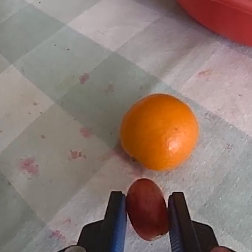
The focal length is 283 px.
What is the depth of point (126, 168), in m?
0.15
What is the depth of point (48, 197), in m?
0.14
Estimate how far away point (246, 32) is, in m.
0.16
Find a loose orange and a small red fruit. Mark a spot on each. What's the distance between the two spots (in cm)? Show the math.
Loose orange: at (159, 131), depth ≈ 12.4 cm
Small red fruit: at (148, 215), depth ≈ 11.4 cm
Gap across the image ≈ 3.5 cm
Depth gap = 12.4 - 11.4 = 1.0 cm
Total distance = √(gap across the image² + depth gap²) = √(3.5² + 1.0²) = 3.6 cm
